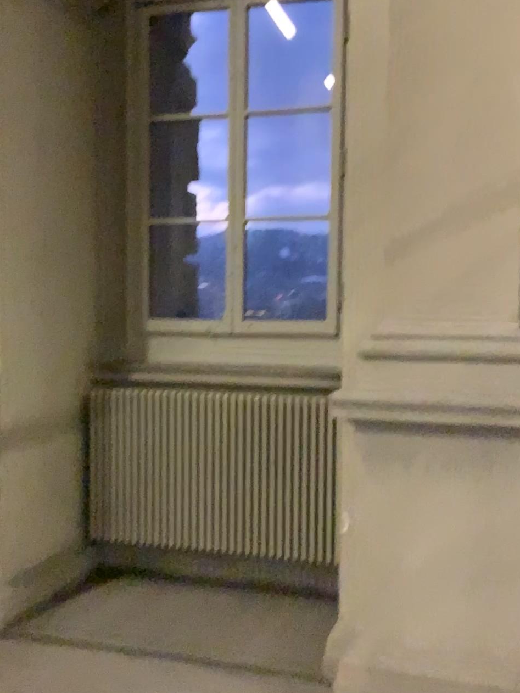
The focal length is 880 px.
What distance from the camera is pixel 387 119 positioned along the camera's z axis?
366cm

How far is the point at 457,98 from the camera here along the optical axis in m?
3.55

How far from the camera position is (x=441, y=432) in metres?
3.54

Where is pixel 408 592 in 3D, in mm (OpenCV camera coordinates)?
(600, 1001, 3585)

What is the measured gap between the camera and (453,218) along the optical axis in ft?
11.7

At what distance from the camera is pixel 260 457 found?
483 cm

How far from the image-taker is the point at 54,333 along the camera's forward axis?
491cm

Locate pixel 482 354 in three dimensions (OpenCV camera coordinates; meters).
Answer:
(0.88, 0.03, 3.52)

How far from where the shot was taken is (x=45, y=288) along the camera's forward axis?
15.8ft

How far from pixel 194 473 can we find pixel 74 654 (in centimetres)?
120

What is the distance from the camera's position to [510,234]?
3.57 m

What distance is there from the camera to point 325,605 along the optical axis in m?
4.67

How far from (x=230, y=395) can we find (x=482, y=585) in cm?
184

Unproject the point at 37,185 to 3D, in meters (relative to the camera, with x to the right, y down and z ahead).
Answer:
(-1.21, -0.88, 4.72)

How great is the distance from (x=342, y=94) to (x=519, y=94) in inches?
29.7

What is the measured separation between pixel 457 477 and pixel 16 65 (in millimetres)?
3034
